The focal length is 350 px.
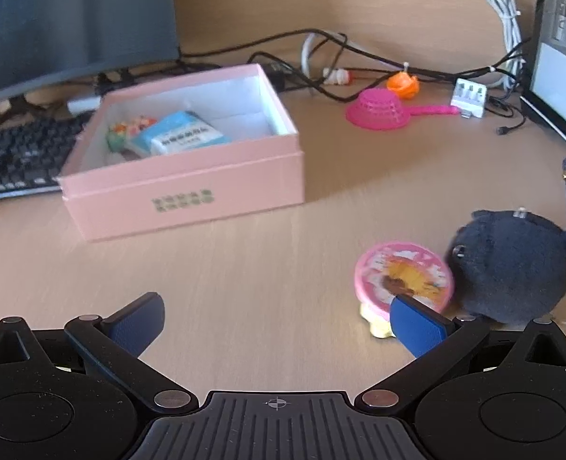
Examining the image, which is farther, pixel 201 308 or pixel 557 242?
pixel 201 308

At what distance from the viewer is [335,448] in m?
0.050

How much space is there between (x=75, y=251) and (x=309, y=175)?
0.752ft

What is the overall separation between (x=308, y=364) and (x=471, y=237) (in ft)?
0.406

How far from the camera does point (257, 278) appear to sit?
0.820 feet

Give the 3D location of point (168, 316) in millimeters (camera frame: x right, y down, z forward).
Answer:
(-78, 60, 229)

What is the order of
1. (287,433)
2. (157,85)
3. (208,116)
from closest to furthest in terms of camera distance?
(287,433)
(157,85)
(208,116)

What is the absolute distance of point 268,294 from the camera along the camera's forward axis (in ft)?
0.786

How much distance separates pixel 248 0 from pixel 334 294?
1.442 feet

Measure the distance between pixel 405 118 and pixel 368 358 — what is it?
0.309 metres

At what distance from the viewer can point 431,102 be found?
449 millimetres

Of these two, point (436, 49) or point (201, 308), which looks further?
point (436, 49)

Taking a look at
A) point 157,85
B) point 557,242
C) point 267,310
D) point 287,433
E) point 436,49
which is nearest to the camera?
point 287,433

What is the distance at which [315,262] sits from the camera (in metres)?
0.258

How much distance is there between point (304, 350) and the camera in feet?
0.682

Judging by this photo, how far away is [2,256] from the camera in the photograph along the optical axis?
0.895 feet

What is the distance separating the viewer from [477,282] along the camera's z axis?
0.186 metres

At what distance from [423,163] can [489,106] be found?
226 mm

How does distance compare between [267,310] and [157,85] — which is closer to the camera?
[267,310]

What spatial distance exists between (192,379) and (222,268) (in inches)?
3.49

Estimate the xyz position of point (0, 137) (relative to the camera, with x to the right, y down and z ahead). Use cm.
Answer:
(-40.9, -12.8, 37.8)

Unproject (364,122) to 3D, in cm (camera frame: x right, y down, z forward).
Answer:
(9.7, -12.7, 40.1)

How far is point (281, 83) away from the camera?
462mm
